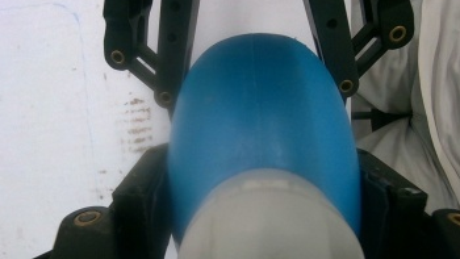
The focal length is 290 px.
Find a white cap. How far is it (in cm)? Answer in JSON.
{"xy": [271, 255], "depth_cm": 5.7}
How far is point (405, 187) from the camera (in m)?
0.07
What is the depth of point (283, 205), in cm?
6.1
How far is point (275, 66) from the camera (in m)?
0.08
